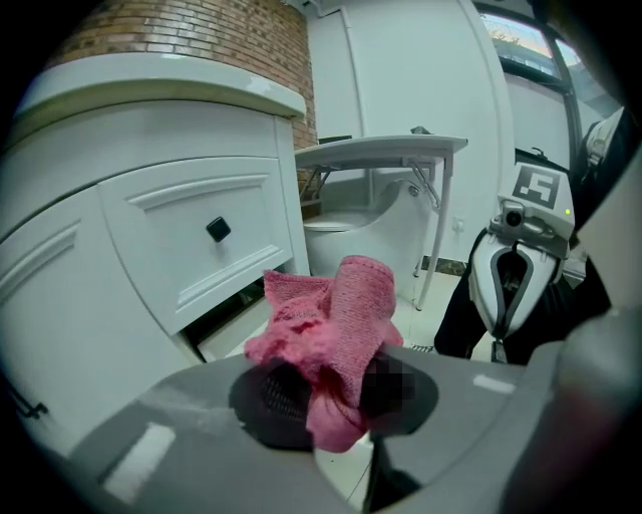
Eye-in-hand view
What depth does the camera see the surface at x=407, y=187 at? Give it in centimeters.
That's 55.1 centimetres.
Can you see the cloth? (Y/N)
Y
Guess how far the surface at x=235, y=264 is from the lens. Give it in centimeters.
Looks like 24.2 centimetres.
